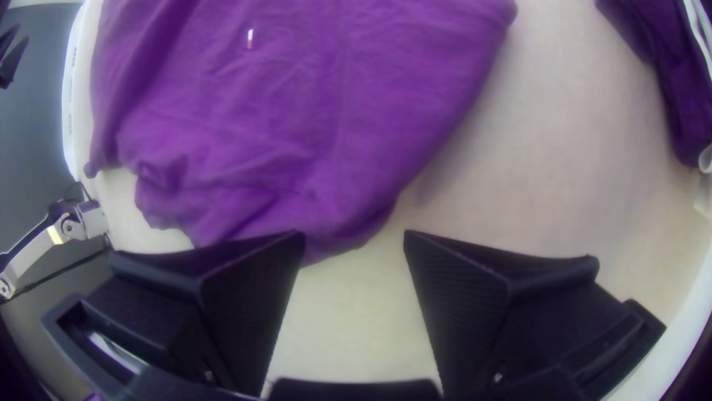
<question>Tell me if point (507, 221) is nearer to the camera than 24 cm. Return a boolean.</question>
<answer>true</answer>
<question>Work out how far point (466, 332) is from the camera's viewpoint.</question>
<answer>Roughly 5.4 cm from the viewpoint.</answer>
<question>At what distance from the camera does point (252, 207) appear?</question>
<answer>It's roughly 12.4 cm from the lens.</answer>
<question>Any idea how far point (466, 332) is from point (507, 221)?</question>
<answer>roughly 7.4 cm</answer>
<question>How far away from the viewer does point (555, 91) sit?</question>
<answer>Somewhere near 8.9 cm.</answer>
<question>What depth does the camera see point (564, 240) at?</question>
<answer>Approximately 10.0 cm.</answer>
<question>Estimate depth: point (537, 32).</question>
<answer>The depth is 8.5 cm.</answer>
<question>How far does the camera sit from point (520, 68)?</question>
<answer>I'd estimate 9.3 cm.</answer>
